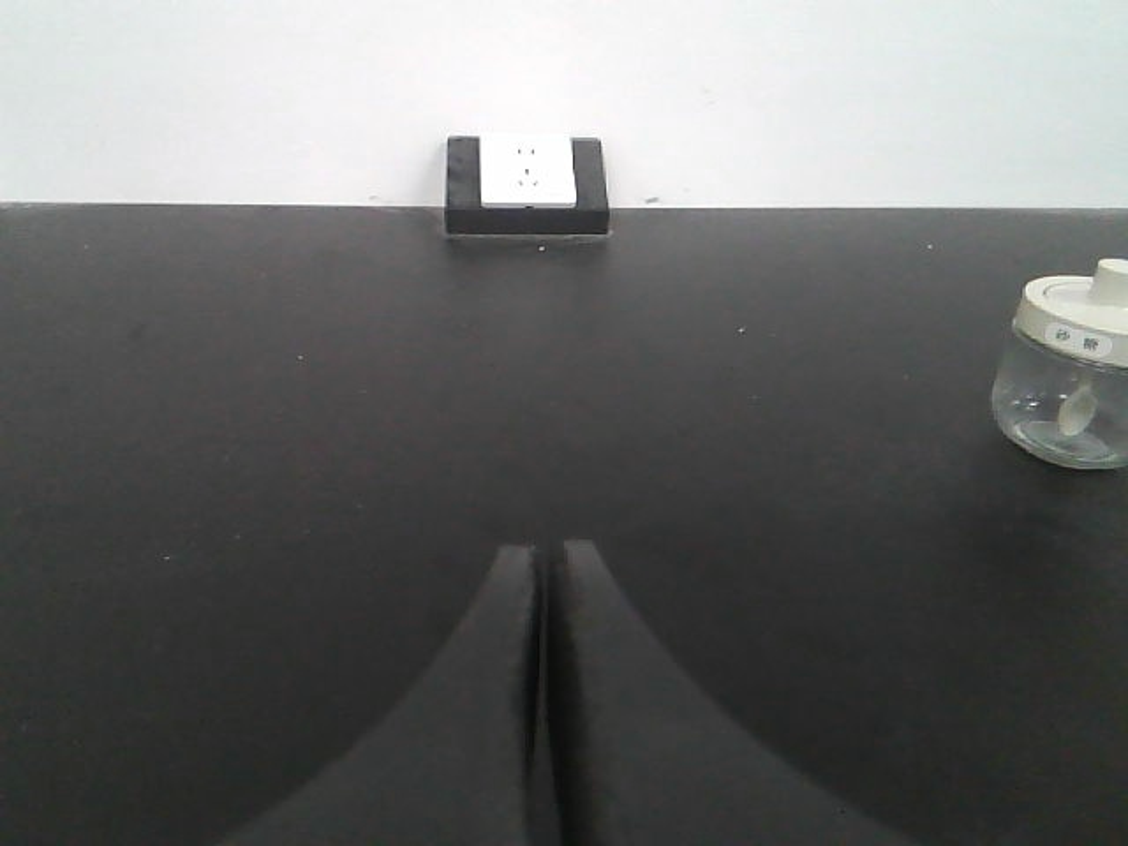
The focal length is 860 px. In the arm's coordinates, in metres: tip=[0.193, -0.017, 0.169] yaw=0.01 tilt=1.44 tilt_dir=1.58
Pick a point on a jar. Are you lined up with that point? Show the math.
Jar: at (1060, 397)
Where the gripper would land if it went straight down: below the picture
Error right in the picture: about 0.259 m
Error up in the picture: about 0.273 m
Picture right, in the arm's axes = (cos(yaw), sin(yaw)) = (cos(0.01), sin(0.01)) = (1.000, 0.010)
Picture up, in the arm's axes = (-sin(yaw), cos(yaw)) = (-0.010, 1.000)
Move = error right * picture right + error up * picture up = 0.259 * (1.000, 0.010) + 0.273 * (-0.010, 1.000) = (0.256, 0.276) m
Target = tip + move = (0.193, -0.017) + (0.256, 0.276) = (0.449, 0.259) m
Length of the move = sqrt(0.256^2 + 0.276^2) = 0.376 m
Lined up (within 0.02 m)? 0.376 >= 0.02, so no
